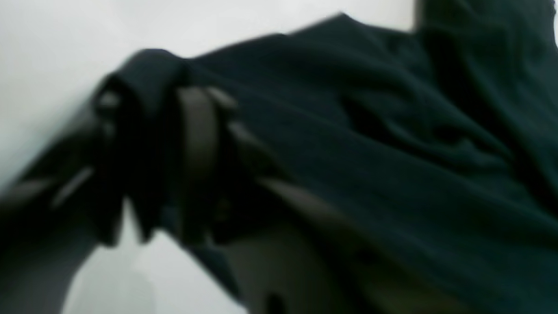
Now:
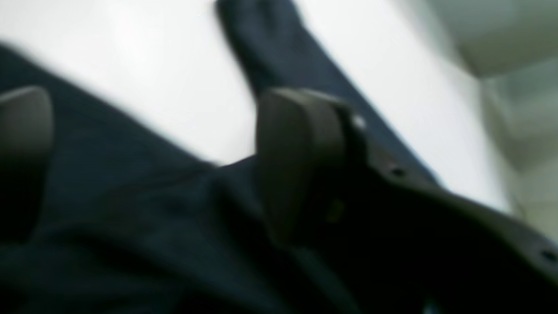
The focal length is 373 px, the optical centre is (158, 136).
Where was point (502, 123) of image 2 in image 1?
out of view
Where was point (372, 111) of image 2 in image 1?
out of view
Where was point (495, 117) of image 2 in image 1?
out of view
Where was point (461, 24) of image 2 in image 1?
out of view
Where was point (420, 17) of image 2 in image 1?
out of view
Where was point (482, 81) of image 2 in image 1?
out of view
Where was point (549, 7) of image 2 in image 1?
out of view
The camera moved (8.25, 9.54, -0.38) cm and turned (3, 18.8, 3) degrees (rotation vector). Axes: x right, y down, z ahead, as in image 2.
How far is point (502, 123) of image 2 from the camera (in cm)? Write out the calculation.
Match in image 1: out of view, so can't triangulate
Depth by eye ≈ 73.9 cm
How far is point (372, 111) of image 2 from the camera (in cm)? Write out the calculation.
Match in image 1: out of view, so can't triangulate
Depth by eye ≈ 40.6 cm
